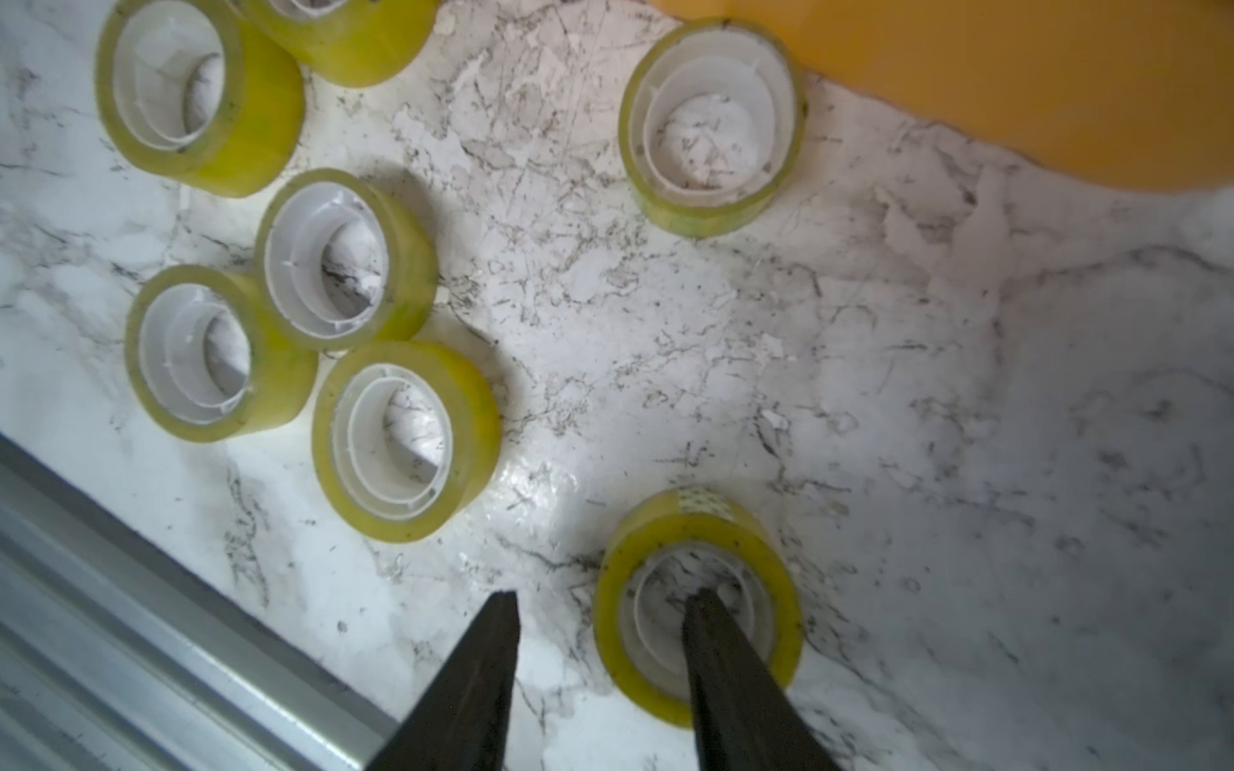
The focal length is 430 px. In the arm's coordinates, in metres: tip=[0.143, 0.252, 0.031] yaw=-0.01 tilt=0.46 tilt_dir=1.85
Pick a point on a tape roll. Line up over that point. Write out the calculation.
Tape roll: pixel (694, 524)
Spot straight below the gripper: (610, 608)
Error right in the picture ≈ 0.019 m
Error up in the picture ≈ 0.020 m
Picture right, in the arm's axes = (cos(yaw), sin(yaw)) = (cos(-0.01), sin(-0.01)) = (1.000, -0.010)
Picture up, in the arm's axes = (-sin(yaw), cos(yaw)) = (0.010, 1.000)
Move = error right × picture right + error up × picture up = 0.019 × (1.000, -0.010) + 0.020 × (0.010, 1.000) = (0.019, 0.020) m
Goal = tip + move = (0.143, 0.252) + (0.019, 0.020) = (0.162, 0.272) m
Distance to move = √(0.019² + 0.020²) = 0.028 m
Lined up already (within 0.02 m)? 0.028 ≥ 0.02, so no
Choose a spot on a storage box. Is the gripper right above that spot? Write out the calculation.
Storage box: pixel (1002, 74)
Spot straight below the gripper: (610, 608)
Error right in the picture ≈ 0.088 m
Error up in the picture ≈ 0.117 m
Picture right, in the arm's axes = (cos(yaw), sin(yaw)) = (cos(-0.01), sin(-0.01)) = (1.000, -0.010)
Picture up, in the arm's axes = (-sin(yaw), cos(yaw)) = (0.010, 1.000)
Move = error right × picture right + error up × picture up = 0.088 × (1.000, -0.010) + 0.117 × (0.010, 1.000) = (0.089, 0.116) m
Goal = tip + move = (0.143, 0.252) + (0.089, 0.116) = (0.232, 0.368) m
Distance to move = √(0.089² + 0.116²) = 0.146 m
Lined up (within 0.02 m)? 0.146 ≥ 0.02, so no
